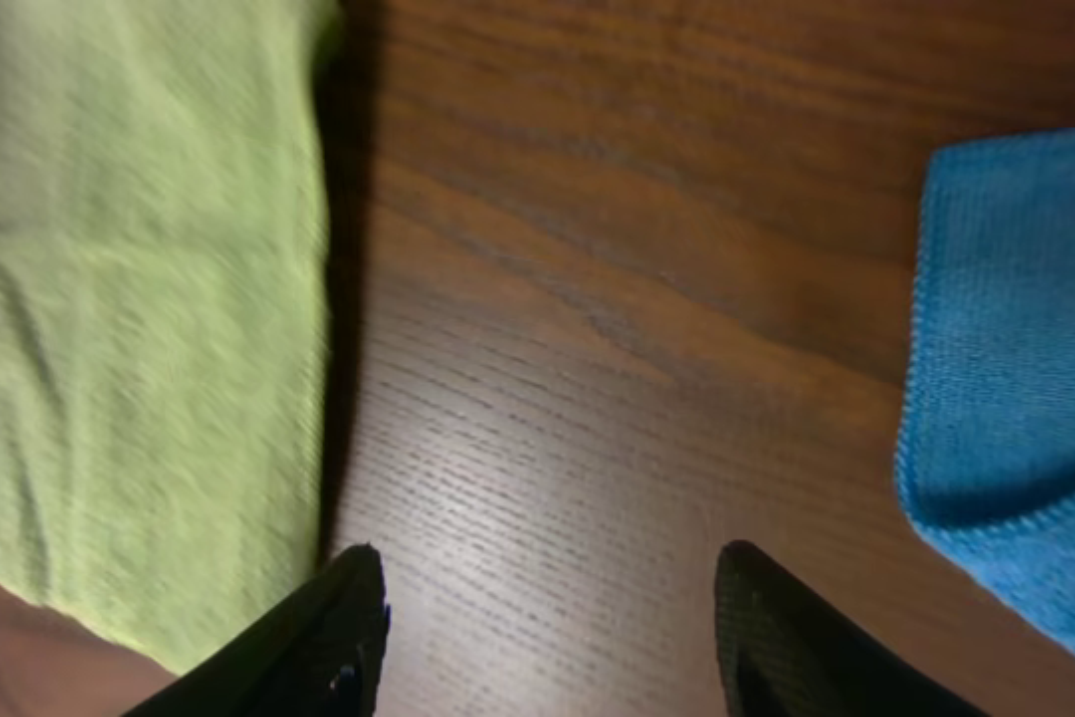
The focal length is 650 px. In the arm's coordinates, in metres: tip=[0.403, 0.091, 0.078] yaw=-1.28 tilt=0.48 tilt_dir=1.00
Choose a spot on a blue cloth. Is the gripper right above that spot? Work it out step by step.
Blue cloth: pixel (1040, 449)
Where the gripper would land: (646, 459)
Error right in the image ~ 0.090 m
Error up in the image ~ 0.011 m
Image right, in the arm's axes = (cos(yaw), sin(yaw)) = (cos(-1.28), sin(-1.28)) = (0.287, -0.958)
Image up, in the arm's axes = (-sin(yaw), cos(yaw)) = (0.958, 0.287)
Move = error right * image right + error up * image up = 0.090 * (0.287, -0.958) + 0.011 * (0.958, 0.287) = (0.036, -0.083) m
Goal = tip + move = (0.403, 0.091) + (0.036, -0.083) = (0.439, 0.008) m
Distance to move = sqrt(0.036**2 + (-0.083)**2) = 0.090 m
Lined up (within 0.02 m)? 0.090 >= 0.02, so no
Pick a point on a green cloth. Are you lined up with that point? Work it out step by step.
Green cloth: pixel (120, 216)
Where the gripper would land: (646, 459)
Error right in the image ~ -0.195 m
Error up in the image ~ 0.075 m
Image right, in the arm's axes = (cos(yaw), sin(yaw)) = (cos(-1.28), sin(-1.28)) = (0.287, -0.958)
Image up, in the arm's axes = (-sin(yaw), cos(yaw)) = (0.958, 0.287)
Move = error right * image right + error up * image up = -0.195 * (0.287, -0.958) + 0.075 * (0.958, 0.287) = (0.016, 0.208) m
Goal = tip + move = (0.403, 0.091) + (0.016, 0.208) = (0.419, 0.299) m
Distance to move = sqrt(0.016**2 + 0.208**2) = 0.209 m
Lined up (within 0.02 m)? 0.209 >= 0.02, so no
